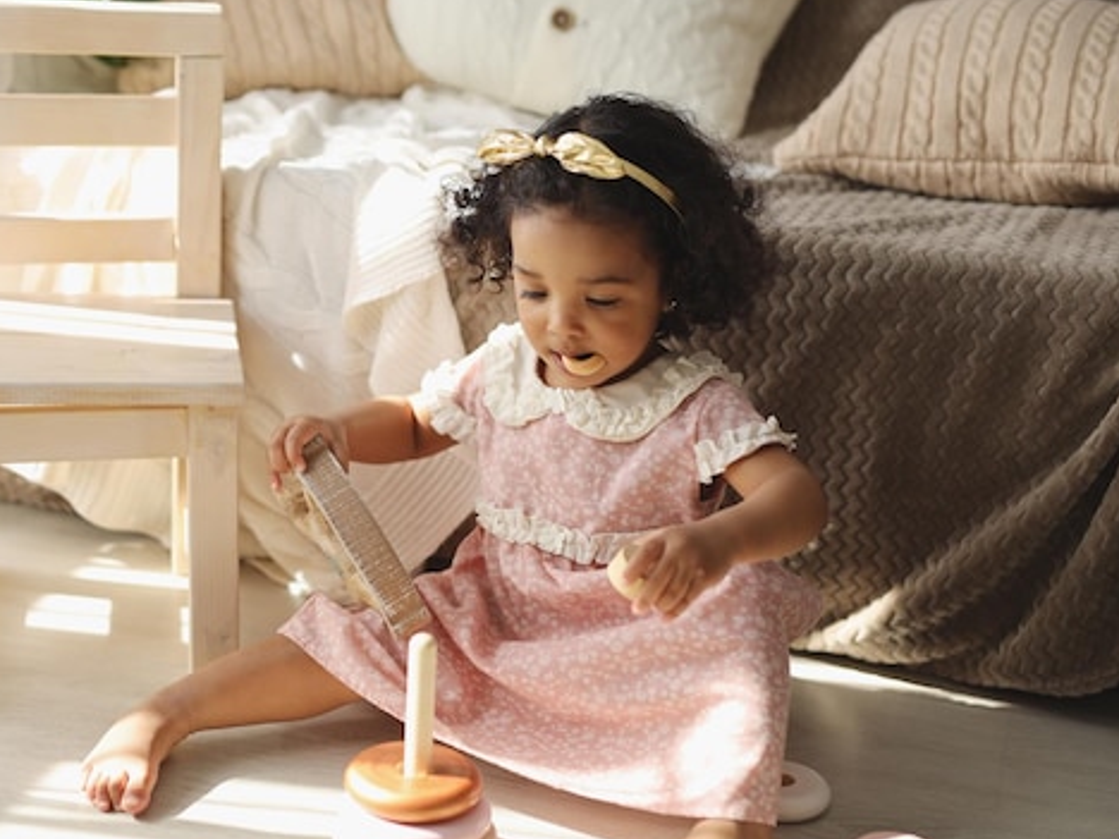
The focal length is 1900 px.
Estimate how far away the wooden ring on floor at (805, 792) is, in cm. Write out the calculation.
Opposite edges: (798, 762), (798, 824)
True size ~ 4.8 cm
Size in the image = 824 - 762 = 62 px
Distance from the camera = focal length * true size / size in the image = 1900 * 4.8 / 62 = 147.1 cm
